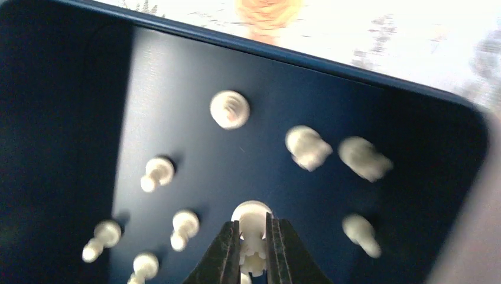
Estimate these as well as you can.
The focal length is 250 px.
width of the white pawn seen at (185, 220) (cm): 1.5
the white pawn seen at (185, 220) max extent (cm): 2.4
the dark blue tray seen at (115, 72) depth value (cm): 13.8
